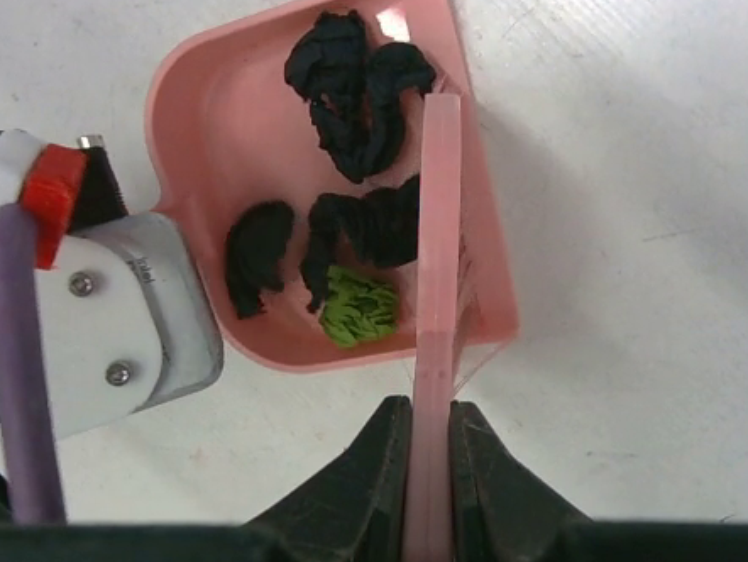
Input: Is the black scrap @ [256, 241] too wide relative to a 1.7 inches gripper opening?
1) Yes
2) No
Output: 2
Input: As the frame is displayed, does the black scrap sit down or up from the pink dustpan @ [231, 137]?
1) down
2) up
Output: 1
